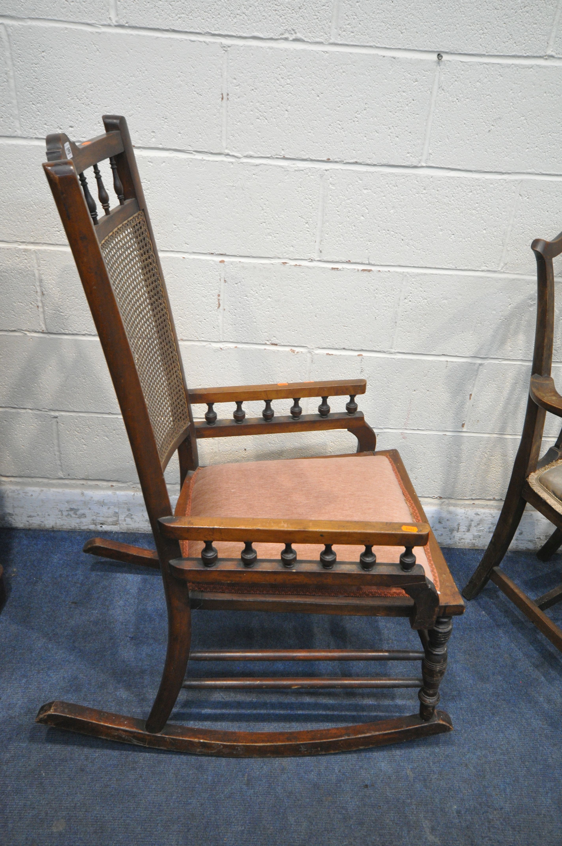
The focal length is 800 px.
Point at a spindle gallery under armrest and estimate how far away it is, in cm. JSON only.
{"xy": [314, 579], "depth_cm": 123.2}
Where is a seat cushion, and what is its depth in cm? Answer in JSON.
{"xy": [305, 501], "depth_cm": 140.8}
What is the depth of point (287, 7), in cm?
141.7
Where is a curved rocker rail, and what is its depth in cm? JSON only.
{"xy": [239, 738], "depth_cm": 141.5}
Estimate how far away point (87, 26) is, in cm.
144.0
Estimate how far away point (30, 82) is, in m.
1.48
